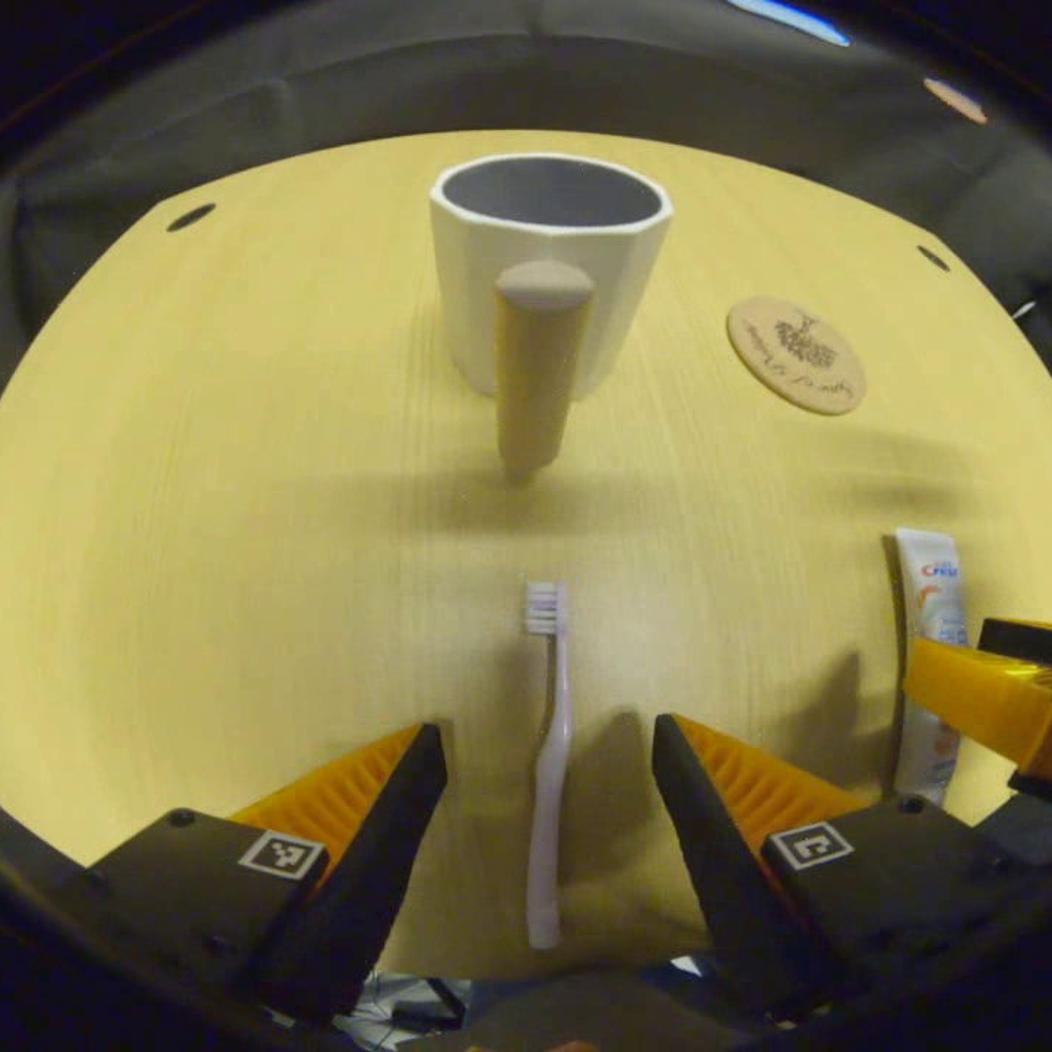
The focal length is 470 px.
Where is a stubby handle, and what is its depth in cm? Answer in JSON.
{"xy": [545, 290], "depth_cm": 8.9}
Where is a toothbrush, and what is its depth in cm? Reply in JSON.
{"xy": [545, 604], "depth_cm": 16.4}
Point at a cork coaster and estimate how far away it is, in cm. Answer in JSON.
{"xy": [792, 348], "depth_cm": 22.3}
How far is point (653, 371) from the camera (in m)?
0.21
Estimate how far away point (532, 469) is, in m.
0.17
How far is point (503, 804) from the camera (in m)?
0.14
